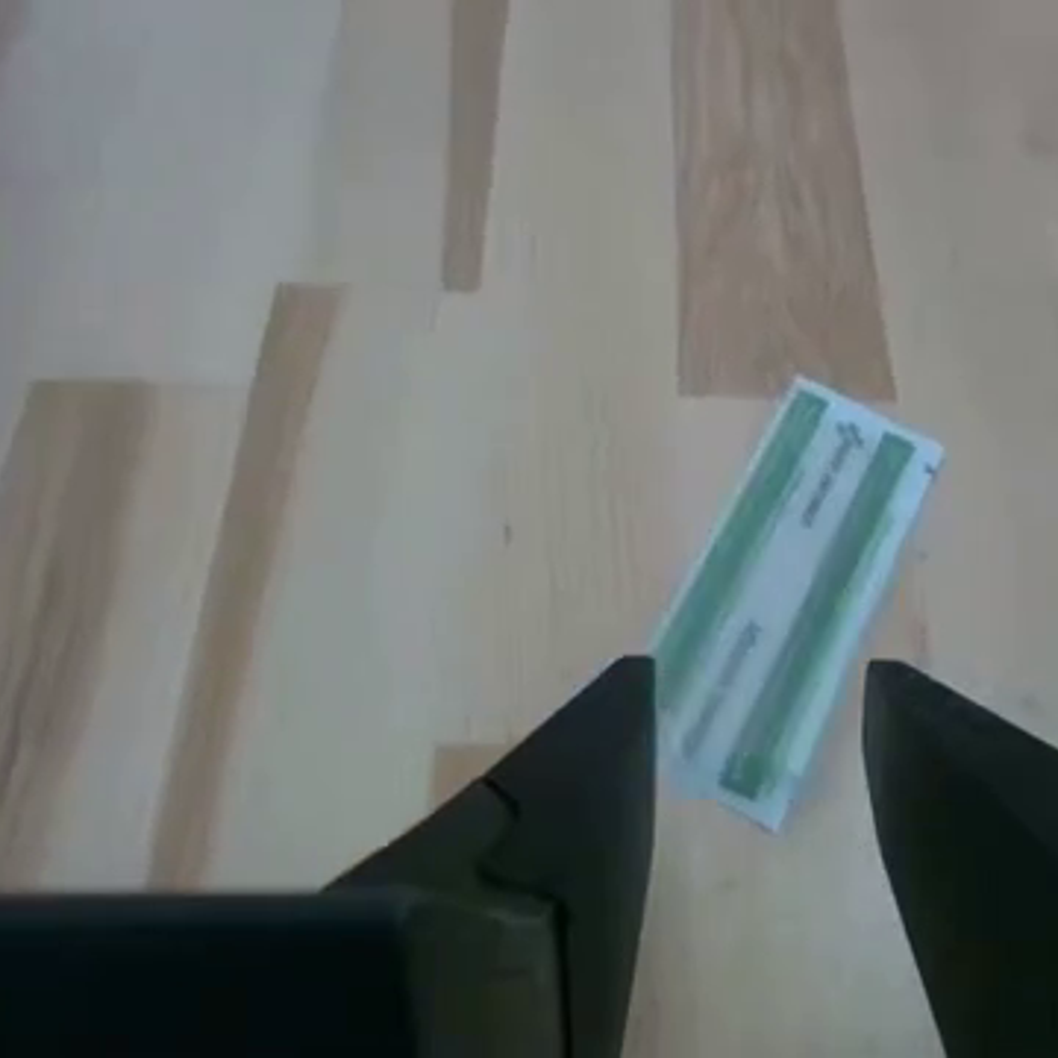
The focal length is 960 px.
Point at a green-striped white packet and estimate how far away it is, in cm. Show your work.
Location: (783, 589)
Opposite edges: (702, 564), (861, 638)
Apparent span = sqrt((861 - 702)^2 + (638 - 564)^2) = 175 px
Physical span: about 3.3 cm
Distance from the camera = focal length * physical span / apparent span = 960 * 3.3 / 175 = 18.1 cm
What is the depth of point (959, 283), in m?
0.222
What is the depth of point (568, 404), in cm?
20.1
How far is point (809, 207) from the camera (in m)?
0.231
